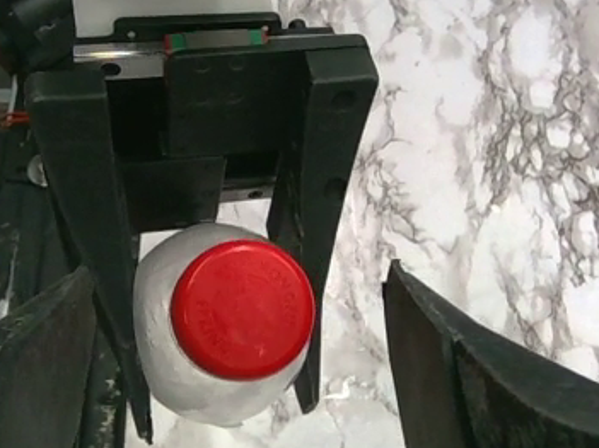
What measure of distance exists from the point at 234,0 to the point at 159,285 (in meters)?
0.087

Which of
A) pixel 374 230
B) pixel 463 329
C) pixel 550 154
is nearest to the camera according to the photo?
pixel 463 329

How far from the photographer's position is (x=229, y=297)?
0.472 feet

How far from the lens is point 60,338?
0.400ft

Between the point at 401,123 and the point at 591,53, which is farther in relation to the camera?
the point at 591,53

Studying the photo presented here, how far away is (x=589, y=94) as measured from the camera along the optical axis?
62.2cm

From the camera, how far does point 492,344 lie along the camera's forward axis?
0.103m

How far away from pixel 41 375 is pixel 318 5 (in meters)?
0.578

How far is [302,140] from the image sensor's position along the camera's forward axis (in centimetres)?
20.4

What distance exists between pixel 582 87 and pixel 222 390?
0.541 metres

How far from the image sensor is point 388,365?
51.6cm

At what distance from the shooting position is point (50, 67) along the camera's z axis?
47.9 cm

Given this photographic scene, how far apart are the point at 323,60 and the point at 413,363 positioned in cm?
10.2

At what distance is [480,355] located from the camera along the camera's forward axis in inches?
3.85

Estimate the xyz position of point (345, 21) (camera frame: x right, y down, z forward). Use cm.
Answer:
(4.3, -19.2, 63.1)

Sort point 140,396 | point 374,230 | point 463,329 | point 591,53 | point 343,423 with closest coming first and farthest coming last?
point 463,329 < point 140,396 < point 343,423 < point 374,230 < point 591,53

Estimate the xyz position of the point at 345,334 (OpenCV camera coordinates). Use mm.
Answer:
(35, 85, 522)

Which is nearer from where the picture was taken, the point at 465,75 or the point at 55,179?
the point at 55,179

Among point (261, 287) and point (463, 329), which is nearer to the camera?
point (463, 329)

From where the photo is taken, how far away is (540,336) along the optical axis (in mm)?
534

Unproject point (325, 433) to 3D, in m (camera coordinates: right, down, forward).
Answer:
(0.018, 0.152, 0.494)

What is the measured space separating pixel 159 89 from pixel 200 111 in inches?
0.56
